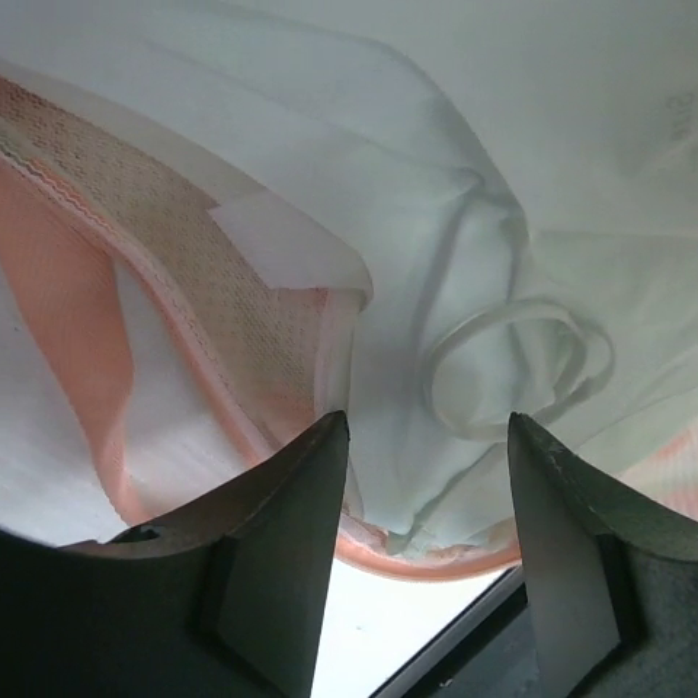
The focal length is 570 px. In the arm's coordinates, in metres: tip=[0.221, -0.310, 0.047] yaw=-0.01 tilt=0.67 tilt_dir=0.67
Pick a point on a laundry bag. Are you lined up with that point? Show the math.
Laundry bag: pixel (434, 218)
Spot straight below the gripper: (410, 408)
Offset right in the image ~ 0.011 m
Offset up in the image ~ 0.049 m
Image right, in the arm's axes = (cos(yaw), sin(yaw)) = (cos(-0.01), sin(-0.01)) = (1.000, -0.010)
Image up, in the arm's axes = (-sin(yaw), cos(yaw)) = (0.010, 1.000)
Move = offset right * image right + offset up * image up = 0.011 * (1.000, -0.010) + 0.049 * (0.010, 1.000) = (0.011, 0.049) m
Goal = tip + move = (0.221, -0.310) + (0.011, 0.049) = (0.232, -0.261) m
Distance to move = sqrt(0.011**2 + 0.049**2) = 0.050 m
Lined up (within 0.02 m)? 0.050 >= 0.02, so no
